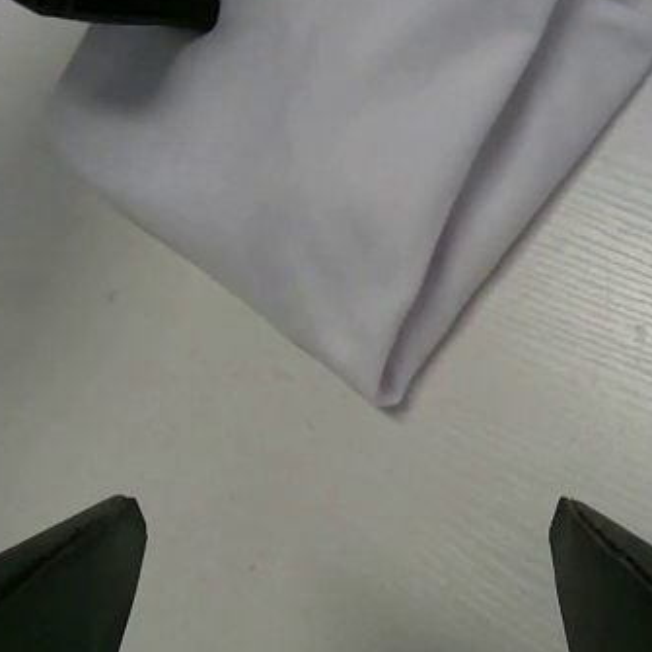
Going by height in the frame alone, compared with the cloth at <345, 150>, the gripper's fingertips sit lower.
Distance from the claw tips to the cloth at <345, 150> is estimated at 198 mm.
